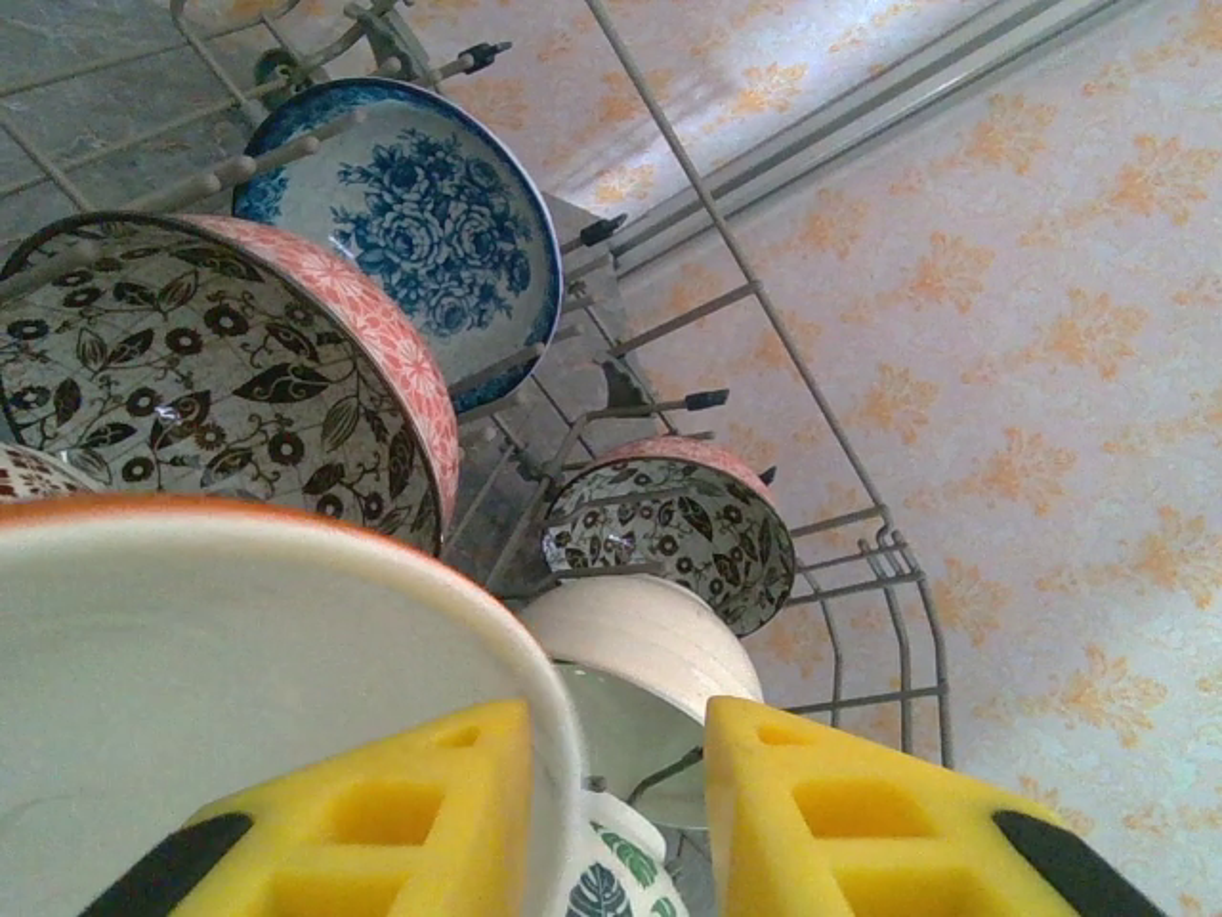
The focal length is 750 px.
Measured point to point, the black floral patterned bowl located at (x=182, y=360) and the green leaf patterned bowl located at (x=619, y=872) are 7 inches apart.
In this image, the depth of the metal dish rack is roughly 16 inches.
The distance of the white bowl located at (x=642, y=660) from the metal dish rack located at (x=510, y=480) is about 7 inches.
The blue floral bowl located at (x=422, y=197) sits 11 inches from the camera.
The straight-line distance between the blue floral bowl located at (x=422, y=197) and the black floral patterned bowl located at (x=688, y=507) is 7 inches.
